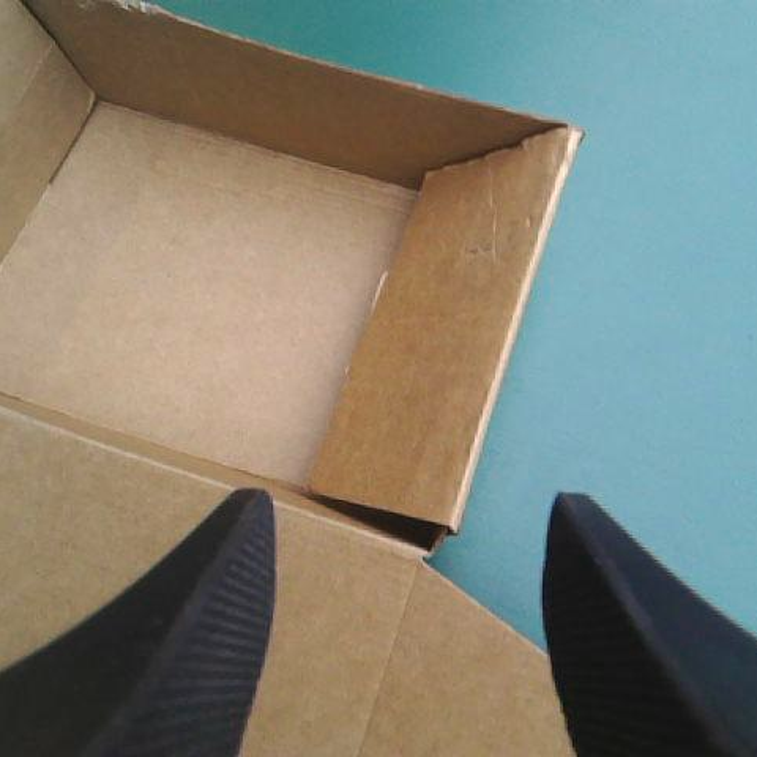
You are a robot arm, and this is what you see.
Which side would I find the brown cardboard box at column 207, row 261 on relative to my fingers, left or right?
Left.
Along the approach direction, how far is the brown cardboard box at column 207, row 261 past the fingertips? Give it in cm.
30.6 cm.
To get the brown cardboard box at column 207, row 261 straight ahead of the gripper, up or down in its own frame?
Down.
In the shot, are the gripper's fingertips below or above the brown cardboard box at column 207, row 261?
Below.
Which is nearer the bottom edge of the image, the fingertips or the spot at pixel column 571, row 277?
The fingertips.
